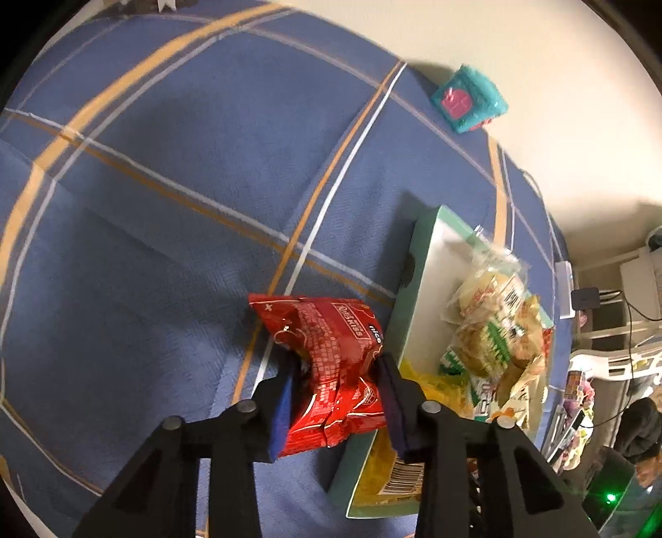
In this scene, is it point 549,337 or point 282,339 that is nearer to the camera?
point 282,339

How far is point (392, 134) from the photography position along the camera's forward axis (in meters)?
0.21

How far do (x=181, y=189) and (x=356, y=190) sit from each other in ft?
0.41

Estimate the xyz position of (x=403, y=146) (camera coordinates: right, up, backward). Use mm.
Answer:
(67, 140, -212)

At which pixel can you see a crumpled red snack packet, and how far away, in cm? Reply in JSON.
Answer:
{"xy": [331, 356], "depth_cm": 10.4}

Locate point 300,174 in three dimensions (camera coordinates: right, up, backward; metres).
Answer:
(-0.024, 0.082, -0.163)

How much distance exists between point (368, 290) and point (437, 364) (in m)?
0.08

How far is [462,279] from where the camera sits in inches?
8.27

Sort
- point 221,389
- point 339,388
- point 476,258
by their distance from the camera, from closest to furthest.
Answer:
point 339,388
point 221,389
point 476,258

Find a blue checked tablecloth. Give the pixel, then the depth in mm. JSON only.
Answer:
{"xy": [165, 207], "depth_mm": 122}

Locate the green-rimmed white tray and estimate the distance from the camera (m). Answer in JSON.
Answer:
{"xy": [418, 289], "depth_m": 0.154}

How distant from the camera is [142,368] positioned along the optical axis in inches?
4.16

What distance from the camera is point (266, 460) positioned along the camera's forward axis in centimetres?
6.3

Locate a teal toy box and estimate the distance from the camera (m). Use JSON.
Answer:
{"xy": [468, 99], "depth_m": 0.225}

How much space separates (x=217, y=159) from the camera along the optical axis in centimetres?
13.9

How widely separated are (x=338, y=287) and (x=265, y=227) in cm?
5.9

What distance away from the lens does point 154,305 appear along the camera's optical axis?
114 millimetres

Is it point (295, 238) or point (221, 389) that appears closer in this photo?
point (221, 389)

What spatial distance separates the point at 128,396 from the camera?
0.322ft

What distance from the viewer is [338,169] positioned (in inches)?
6.96

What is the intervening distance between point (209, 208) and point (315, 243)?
0.07 m
